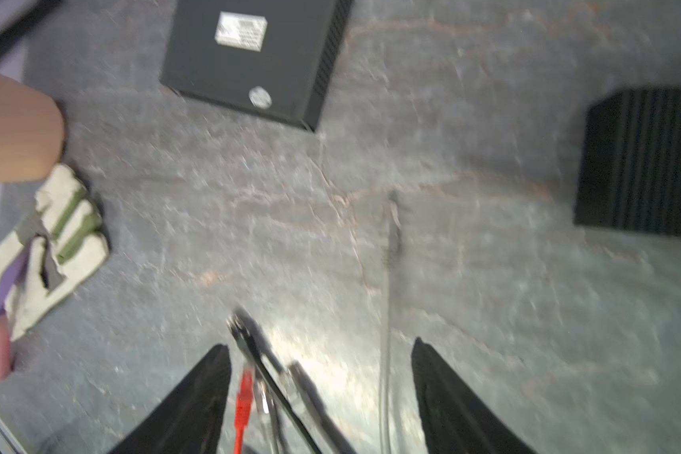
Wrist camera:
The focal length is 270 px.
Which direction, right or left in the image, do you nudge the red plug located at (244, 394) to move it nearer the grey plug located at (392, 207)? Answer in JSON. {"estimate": "right"}
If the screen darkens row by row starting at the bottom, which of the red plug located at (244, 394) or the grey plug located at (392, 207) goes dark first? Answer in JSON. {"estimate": "the red plug"}
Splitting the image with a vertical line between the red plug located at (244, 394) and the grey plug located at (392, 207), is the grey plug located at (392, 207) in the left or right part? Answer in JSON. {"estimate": "right"}
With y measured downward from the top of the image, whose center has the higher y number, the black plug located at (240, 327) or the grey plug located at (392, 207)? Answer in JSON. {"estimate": "the black plug"}
